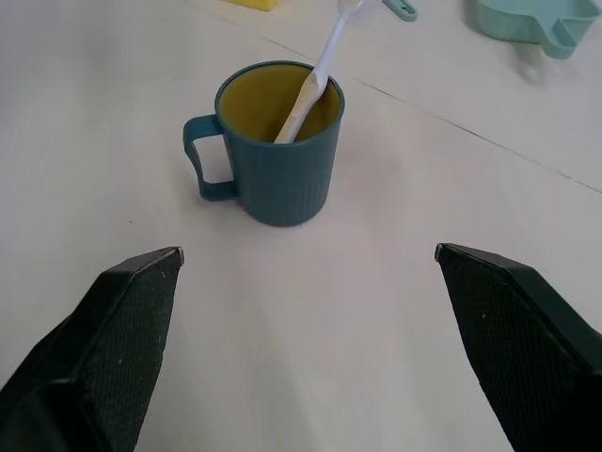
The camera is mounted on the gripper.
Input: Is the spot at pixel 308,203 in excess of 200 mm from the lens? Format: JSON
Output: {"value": true}
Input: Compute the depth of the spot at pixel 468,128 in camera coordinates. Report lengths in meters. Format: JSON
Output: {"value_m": 0.347}
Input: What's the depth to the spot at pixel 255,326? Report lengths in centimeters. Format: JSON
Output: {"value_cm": 24.6}
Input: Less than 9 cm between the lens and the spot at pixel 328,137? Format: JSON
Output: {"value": false}
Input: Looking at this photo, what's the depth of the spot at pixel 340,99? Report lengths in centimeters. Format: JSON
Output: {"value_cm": 22.8}
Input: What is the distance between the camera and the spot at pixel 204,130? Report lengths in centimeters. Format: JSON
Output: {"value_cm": 23.6}
